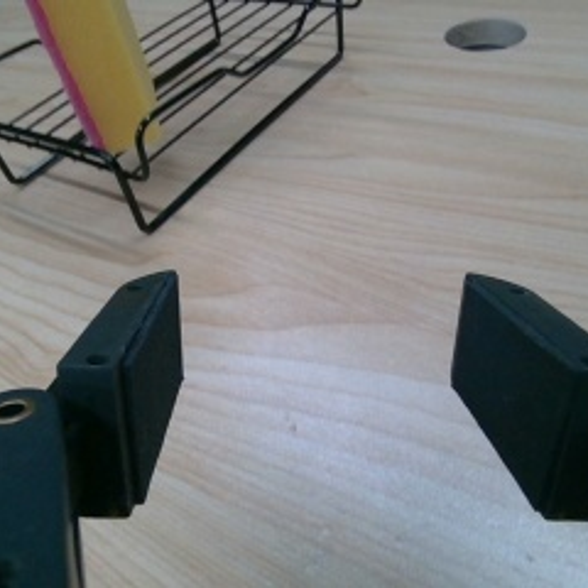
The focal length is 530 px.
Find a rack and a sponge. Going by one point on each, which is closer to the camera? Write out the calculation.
Rack: pixel (229, 42), depth ~ 40.2 cm
Sponge: pixel (86, 30), depth ~ 20.4 cm
Compare the depths: 20.4 < 40.2
Closer to the camera: sponge
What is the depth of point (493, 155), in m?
0.257
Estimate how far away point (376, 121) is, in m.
0.294
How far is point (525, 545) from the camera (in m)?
0.141
